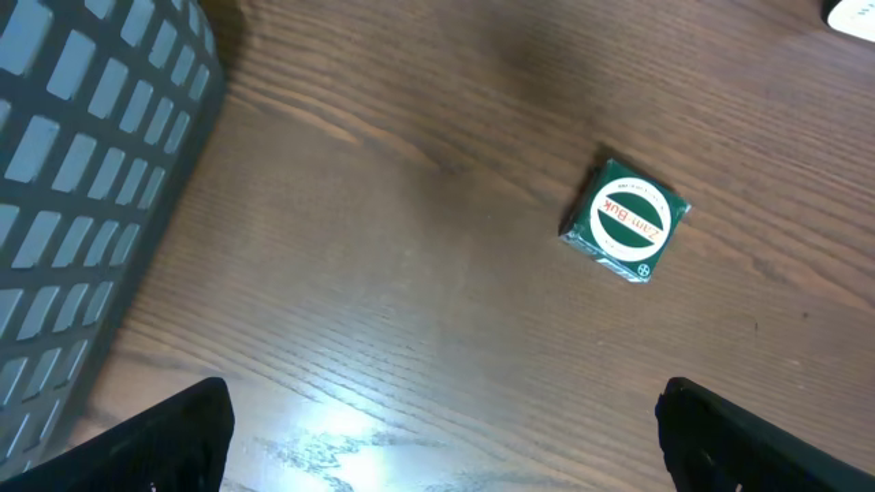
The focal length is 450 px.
### Identify whether the small dark green square pack near 628,220 is left or right of the gripper in the image.
[1] left
[2] right
[2]

### Identify whether the grey plastic basket near 82,163 is left or right of the gripper in the image.
[1] right
[2] left
[2]

### Camera-to-grey plastic basket near 82,163 range?
[1] 1.7 inches
[2] 7.8 inches
[3] 16.9 inches
[4] 3.6 inches
[2]

### If I want the jaws centered on the grey plastic basket near 82,163 vertically in the wrist view, how far up or down do I go? In inches, please.
0.7 inches up

### How far forward must the end effector still travel before its fingertips draw level with the small dark green square pack near 628,220?
[1] 16.8 inches
[2] 73.1 inches
[3] 8.1 inches
[4] 35.1 inches
[3]

